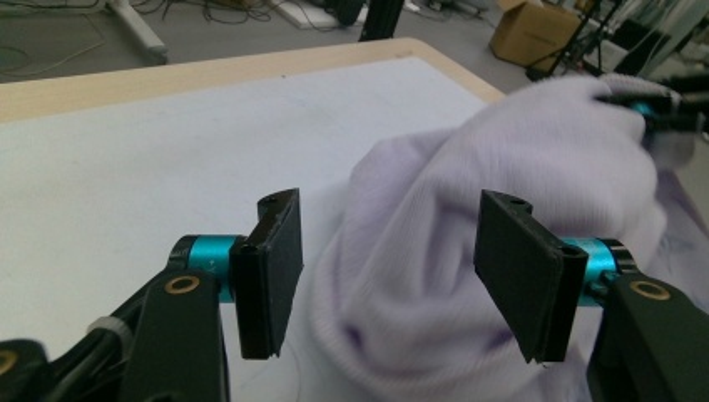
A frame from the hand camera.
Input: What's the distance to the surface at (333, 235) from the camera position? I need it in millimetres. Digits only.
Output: 215
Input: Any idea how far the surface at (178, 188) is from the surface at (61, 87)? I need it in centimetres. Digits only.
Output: 15.0
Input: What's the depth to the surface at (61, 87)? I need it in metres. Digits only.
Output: 0.266
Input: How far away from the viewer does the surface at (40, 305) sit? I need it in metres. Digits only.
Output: 0.149
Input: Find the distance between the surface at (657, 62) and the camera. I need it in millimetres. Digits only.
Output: 2659
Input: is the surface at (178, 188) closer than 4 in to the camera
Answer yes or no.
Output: no
